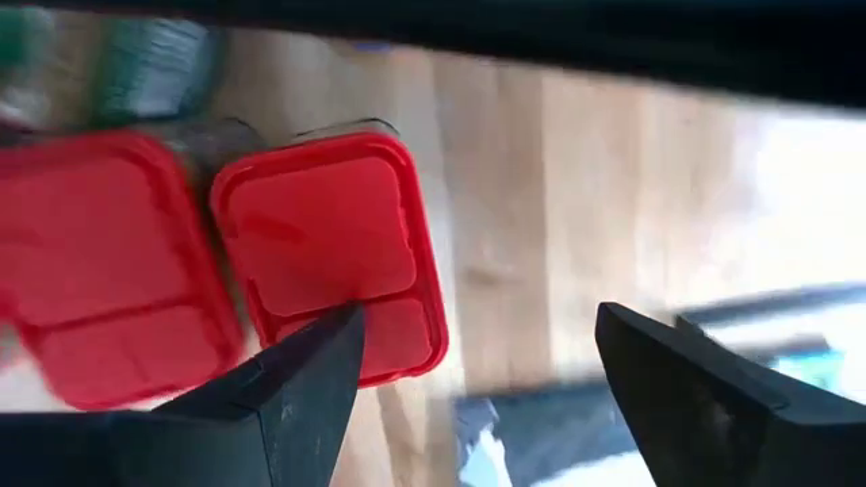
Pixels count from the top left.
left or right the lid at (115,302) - Left
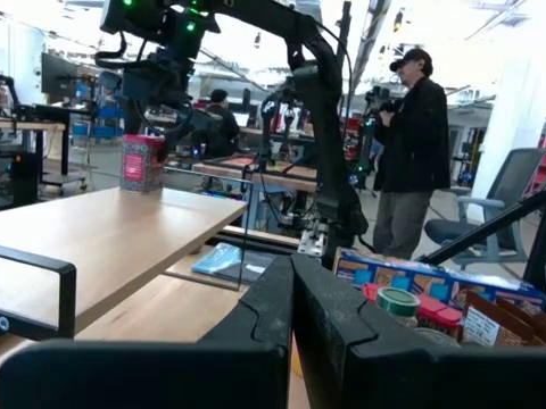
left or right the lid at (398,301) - Right
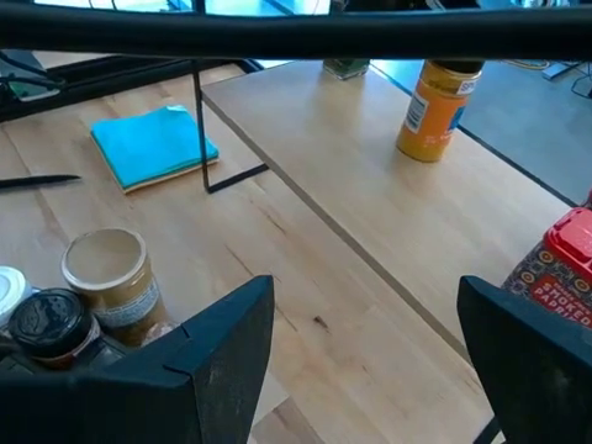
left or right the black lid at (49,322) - Left
